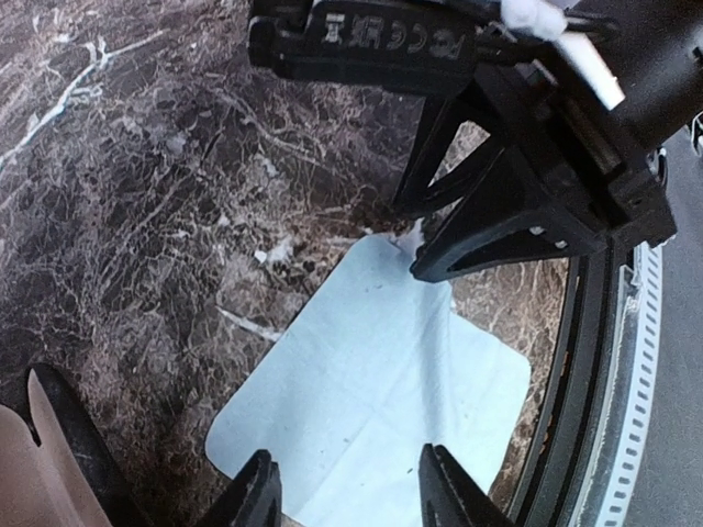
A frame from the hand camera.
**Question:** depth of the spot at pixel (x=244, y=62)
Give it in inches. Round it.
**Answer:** About 8 inches

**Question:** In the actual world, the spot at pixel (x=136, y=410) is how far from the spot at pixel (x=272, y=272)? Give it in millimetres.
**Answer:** About 87 millimetres

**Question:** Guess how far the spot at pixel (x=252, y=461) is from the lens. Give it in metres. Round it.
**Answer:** About 0.08 metres

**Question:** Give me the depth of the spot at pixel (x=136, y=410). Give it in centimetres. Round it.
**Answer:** About 14 centimetres

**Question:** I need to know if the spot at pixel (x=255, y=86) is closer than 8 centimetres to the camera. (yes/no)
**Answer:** No

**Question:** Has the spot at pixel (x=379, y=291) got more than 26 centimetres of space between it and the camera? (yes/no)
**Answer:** No

